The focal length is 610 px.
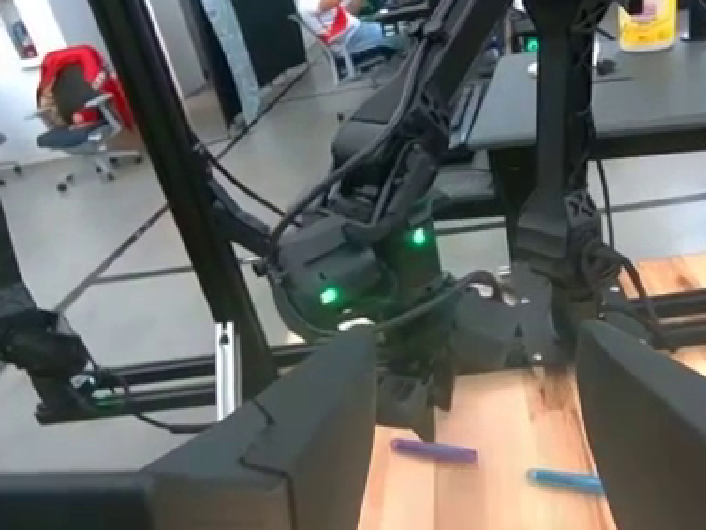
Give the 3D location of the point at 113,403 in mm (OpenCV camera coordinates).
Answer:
(-277, 161, 750)

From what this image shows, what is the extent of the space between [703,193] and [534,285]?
2.35 metres

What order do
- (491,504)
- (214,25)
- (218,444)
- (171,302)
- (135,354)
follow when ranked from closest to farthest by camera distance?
(218,444)
(491,504)
(135,354)
(171,302)
(214,25)

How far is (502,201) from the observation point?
917 mm

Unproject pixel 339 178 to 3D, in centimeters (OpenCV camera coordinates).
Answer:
(-0.8, -6.3, 44.2)

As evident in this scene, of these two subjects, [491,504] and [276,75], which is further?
[276,75]

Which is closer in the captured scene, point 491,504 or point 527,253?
point 491,504

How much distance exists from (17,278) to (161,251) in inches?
108.50

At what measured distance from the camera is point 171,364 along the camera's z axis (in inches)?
30.94

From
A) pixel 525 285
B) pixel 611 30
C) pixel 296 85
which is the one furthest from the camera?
pixel 296 85

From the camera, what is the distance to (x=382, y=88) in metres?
0.44

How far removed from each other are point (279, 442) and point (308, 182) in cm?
355.9

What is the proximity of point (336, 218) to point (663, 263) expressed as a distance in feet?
1.68

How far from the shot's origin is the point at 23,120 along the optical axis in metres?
5.09

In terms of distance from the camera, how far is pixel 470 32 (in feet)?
1.43

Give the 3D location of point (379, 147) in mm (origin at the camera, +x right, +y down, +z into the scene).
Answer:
(19, -81, 416)

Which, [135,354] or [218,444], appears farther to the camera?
[135,354]

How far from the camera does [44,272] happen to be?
3.48 m

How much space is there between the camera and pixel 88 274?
131.42 inches

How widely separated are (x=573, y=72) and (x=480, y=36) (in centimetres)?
12.3

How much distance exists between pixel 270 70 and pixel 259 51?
0.723 ft

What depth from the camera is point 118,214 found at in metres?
4.09

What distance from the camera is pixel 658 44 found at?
112.3cm
